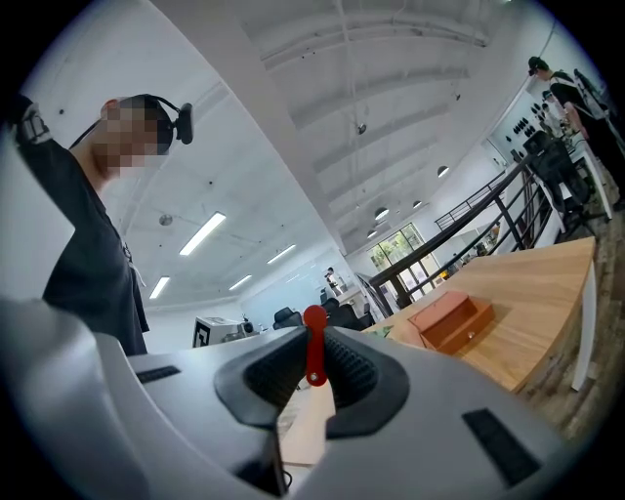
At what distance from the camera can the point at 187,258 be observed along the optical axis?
349.7cm

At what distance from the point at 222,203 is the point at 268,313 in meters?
4.411

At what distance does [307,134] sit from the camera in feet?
7.990

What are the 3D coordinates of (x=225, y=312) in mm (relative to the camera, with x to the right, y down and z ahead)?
(-3593, 2383, 5152)

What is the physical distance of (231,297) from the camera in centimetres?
573.0

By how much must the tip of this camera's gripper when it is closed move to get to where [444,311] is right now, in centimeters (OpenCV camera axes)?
(50.5, 16.7, 32.7)

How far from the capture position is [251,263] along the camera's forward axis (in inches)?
225.15

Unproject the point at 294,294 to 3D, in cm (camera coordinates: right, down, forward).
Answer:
(-81.0, 163.8, 575.7)

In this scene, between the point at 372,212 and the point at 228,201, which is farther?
the point at 372,212

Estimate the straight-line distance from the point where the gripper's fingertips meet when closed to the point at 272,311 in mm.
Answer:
6105

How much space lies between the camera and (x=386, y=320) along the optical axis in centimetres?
85.4

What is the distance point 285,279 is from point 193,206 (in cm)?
427.7

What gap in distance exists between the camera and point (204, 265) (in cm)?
421.6

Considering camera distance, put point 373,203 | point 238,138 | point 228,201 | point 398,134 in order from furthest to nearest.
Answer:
point 373,203
point 398,134
point 228,201
point 238,138

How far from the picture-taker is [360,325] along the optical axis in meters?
1.550

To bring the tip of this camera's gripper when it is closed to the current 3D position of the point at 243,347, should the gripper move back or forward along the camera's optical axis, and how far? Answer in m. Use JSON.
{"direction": "back", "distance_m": 0.040}

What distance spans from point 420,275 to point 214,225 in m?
8.632

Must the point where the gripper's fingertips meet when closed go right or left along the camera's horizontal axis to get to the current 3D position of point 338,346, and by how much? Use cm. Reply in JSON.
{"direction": "right", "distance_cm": 2.3}

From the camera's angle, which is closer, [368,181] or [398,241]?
[368,181]

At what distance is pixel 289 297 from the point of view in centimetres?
571.3

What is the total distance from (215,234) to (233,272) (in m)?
2.541

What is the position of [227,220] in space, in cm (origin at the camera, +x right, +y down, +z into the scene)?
(-220.3, -84.2, 334.1)

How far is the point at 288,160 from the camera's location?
113.1 cm

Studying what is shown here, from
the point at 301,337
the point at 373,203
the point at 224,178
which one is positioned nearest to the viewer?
the point at 301,337

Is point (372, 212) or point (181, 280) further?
point (372, 212)

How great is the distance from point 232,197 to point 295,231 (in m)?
3.076

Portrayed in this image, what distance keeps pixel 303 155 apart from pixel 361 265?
20.536ft
